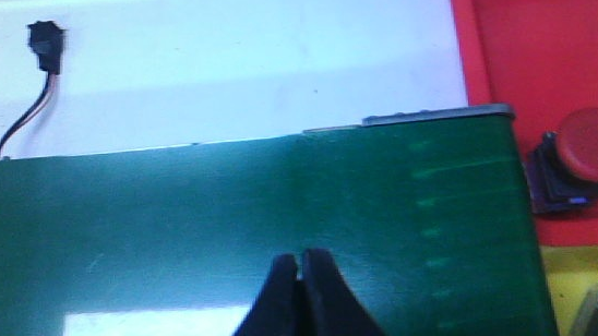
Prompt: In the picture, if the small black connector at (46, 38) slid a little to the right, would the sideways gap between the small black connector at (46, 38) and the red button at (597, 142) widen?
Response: no

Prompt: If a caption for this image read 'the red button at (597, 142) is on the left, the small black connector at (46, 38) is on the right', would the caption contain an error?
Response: yes

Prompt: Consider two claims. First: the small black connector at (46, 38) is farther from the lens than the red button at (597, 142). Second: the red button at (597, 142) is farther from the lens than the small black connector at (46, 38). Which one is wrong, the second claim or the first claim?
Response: the second claim

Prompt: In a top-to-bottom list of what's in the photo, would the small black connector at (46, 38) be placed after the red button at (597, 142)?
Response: no

